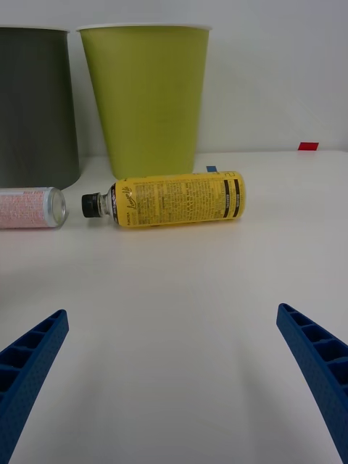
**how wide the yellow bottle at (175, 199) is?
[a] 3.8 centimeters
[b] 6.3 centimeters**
[b]

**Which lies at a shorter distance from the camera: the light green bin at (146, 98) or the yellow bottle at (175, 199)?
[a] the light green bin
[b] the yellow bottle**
[b]

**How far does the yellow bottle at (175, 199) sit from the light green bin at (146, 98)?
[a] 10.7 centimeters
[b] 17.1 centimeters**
[b]

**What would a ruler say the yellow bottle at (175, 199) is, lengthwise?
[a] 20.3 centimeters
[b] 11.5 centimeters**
[a]

